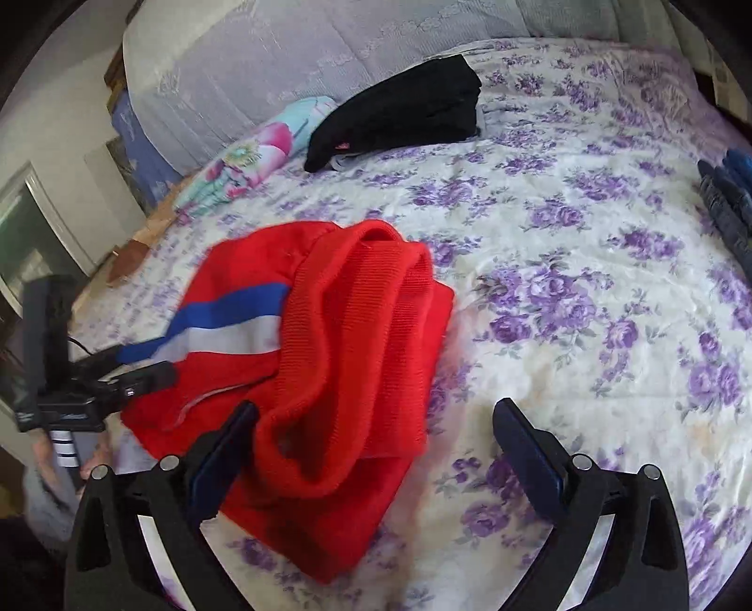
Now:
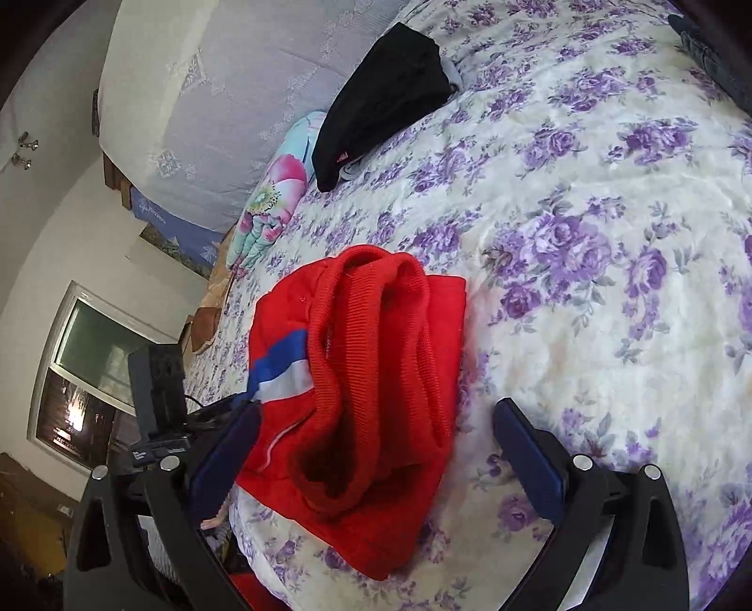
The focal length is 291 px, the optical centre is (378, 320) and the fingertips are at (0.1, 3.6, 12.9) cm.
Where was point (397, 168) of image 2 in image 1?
[397, 177]
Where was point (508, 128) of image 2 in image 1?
[521, 185]
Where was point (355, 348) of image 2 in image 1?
[362, 320]
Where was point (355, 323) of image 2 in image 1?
[367, 294]
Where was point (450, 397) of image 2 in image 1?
[425, 398]
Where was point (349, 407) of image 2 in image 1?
[337, 381]
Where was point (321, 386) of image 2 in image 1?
[303, 351]
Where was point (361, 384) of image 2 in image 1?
[364, 359]
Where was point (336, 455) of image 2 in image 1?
[307, 433]
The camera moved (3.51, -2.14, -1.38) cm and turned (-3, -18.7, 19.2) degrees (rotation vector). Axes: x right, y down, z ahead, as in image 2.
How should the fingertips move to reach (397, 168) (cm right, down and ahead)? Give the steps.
In image 1: (397, 177)
Lens distortion: too large to triangulate
Depth ~ 29.3 cm
Right of the camera ~ 2.2 cm
Down from the camera ~ -17.0 cm
Offset = (right, down, depth) - fingertips = (2.2, -17.0, 29.3) - (0.1, 3.6, 12.9) = (2.1, -20.6, 16.4) cm
If I closed now, would that point be between the fingertips? no
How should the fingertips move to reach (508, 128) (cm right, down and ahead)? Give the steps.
In image 1: (521, 185)
Lens distortion: too large to triangulate
Depth ~ 17.5 cm
Right of the camera ~ 10.4 cm
Down from the camera ~ -15.3 cm
Offset = (right, down, depth) - fingertips = (10.4, -15.3, 17.5) - (0.1, 3.6, 12.9) = (10.3, -18.9, 4.6) cm
If I closed now, would that point be between the fingertips? no
